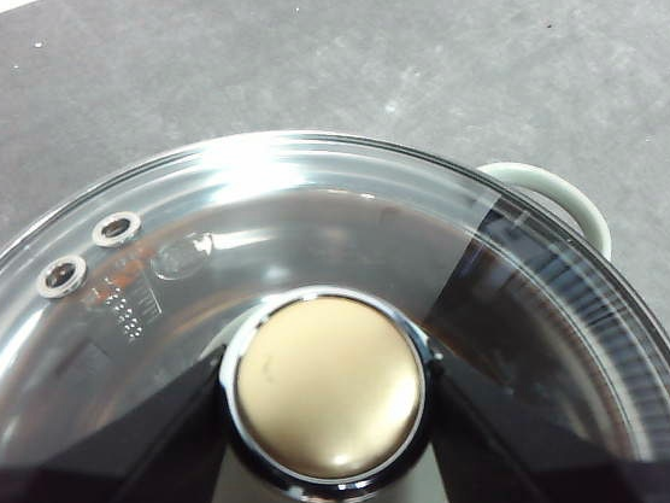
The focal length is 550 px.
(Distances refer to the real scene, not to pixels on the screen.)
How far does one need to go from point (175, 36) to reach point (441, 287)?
347 mm

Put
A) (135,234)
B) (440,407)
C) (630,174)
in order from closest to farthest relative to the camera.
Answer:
(440,407)
(135,234)
(630,174)

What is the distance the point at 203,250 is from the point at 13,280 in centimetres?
6.5

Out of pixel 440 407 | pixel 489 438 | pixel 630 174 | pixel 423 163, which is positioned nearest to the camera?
pixel 489 438

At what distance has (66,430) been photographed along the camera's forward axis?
195 millimetres

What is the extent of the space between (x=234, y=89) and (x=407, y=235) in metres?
0.259

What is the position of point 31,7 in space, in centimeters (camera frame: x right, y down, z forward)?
(-25.7, -20.7, 46.3)

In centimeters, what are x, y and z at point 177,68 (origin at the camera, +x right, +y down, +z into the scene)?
(-12.5, -14.5, 43.3)

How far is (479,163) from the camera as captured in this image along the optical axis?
0.403 m

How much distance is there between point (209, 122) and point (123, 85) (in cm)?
7.7

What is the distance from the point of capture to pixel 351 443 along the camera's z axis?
10.5 cm

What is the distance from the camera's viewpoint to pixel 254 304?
9.00 inches

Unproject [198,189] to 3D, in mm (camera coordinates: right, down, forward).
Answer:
(-53, -24, 210)

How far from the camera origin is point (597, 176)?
403 millimetres

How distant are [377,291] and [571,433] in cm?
14.4

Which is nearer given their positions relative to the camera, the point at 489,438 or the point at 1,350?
the point at 489,438

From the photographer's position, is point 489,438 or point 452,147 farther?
point 452,147

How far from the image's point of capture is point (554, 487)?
0.227ft

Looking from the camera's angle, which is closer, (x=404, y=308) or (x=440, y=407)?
(x=440, y=407)

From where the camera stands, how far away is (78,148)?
0.385 m

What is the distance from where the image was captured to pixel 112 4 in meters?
0.471

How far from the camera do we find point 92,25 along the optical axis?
45.4cm

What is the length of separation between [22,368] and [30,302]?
0.022 meters
